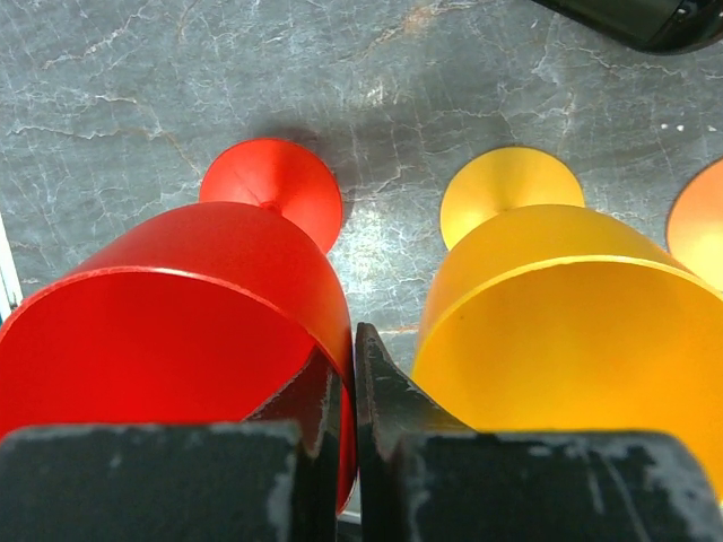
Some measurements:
Operator: distance from camera to the spot at (6, 298)? Use inches. Format: JSON
Robot: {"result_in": 14.7}
Operator: The spot at (304, 409) closer than 5 in to the lens? Format: JSON
Robot: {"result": true}
Operator: Could you tell me how far apart the spot at (409, 323) and the spot at (625, 174) really are? Use inches. Format: JSON
Robot: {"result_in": 5.6}
Operator: Camera distance of the spot at (625, 174)? Use inches. Format: JSON
Robot: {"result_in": 9.6}
Operator: Checking: how far is the spot at (88, 132) from my camera right now? Use inches. Format: JSON
Robot: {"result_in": 11.3}
Operator: Work out how far the spot at (430, 216) is from the spot at (6, 298). Use inches. Format: JSON
Robot: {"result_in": 13.2}
Operator: Guess how far the spot at (409, 323) is from the lens. Use inches. Format: JSON
Robot: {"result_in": 11.7}
